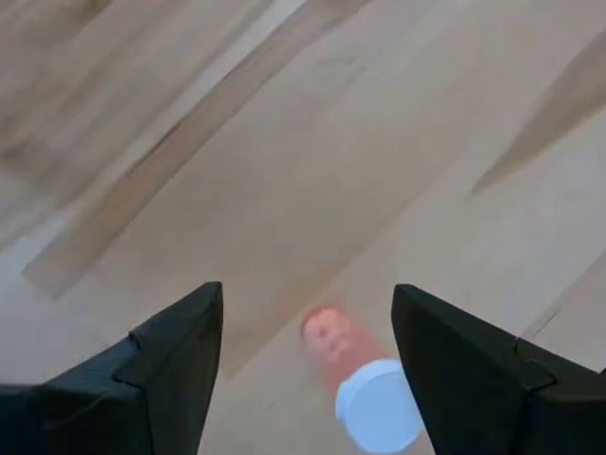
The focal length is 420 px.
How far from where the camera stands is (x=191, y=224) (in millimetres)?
166

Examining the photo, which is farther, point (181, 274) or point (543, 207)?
point (543, 207)

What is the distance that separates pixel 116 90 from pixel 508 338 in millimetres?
147

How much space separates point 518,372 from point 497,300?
15.6 cm

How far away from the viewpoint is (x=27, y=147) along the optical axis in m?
0.146

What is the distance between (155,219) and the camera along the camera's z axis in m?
0.162

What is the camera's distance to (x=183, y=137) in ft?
0.523

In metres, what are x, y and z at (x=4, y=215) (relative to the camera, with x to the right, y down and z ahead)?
(-0.110, -0.005, 0.148)

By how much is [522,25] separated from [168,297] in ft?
0.623

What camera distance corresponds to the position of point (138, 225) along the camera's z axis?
0.527 ft

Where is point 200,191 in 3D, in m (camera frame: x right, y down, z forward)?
(-0.041, -0.014, 0.164)

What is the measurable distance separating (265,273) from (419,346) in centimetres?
9.4

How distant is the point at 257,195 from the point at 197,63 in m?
0.055

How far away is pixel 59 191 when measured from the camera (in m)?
0.151

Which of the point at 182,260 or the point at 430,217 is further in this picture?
the point at 430,217

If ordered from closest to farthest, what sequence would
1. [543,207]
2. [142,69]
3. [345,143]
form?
[142,69] → [345,143] → [543,207]

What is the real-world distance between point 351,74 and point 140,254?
4.36 inches

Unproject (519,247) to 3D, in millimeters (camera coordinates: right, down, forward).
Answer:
(103, 10, 206)

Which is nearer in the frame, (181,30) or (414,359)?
(414,359)

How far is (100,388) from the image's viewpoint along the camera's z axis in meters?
0.054

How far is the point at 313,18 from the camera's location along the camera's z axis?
6.47 inches

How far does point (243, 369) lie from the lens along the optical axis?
18.2cm

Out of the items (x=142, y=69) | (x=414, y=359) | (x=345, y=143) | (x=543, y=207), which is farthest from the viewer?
(x=543, y=207)
